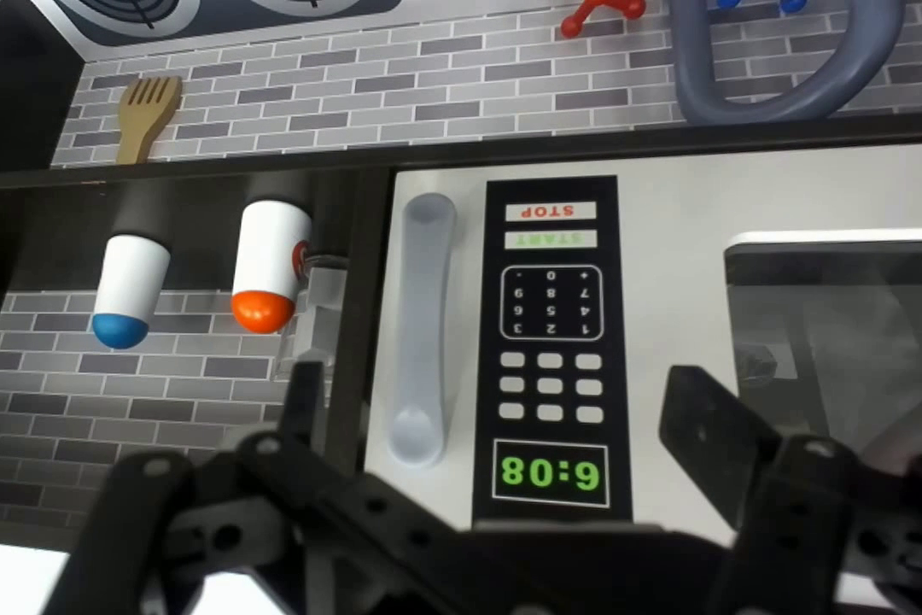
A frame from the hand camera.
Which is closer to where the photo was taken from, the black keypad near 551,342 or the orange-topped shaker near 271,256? The black keypad
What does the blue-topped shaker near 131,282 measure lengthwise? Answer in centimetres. About 6.0 cm
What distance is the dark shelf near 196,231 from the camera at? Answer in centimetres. About 32.4 cm
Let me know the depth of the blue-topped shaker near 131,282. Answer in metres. About 0.329 m
